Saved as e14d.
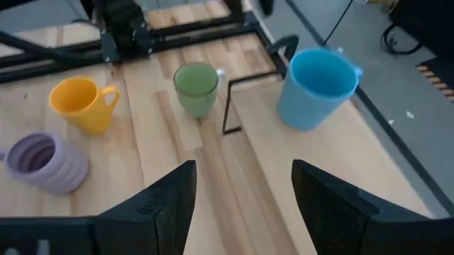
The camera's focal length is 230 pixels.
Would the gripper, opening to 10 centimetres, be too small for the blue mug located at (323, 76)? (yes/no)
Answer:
No.
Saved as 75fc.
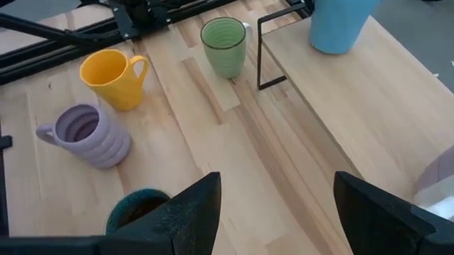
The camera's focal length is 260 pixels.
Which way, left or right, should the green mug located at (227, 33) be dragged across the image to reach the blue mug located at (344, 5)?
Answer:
Right.
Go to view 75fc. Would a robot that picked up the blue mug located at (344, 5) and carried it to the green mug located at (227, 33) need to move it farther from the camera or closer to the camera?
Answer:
Farther.
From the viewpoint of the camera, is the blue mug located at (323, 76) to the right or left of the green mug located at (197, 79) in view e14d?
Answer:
Right.
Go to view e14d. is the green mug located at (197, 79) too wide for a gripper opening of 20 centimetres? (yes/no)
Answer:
No.
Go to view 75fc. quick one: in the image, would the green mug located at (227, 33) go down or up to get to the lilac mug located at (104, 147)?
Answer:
Down.
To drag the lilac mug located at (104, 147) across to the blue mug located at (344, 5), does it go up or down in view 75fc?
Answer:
Up.
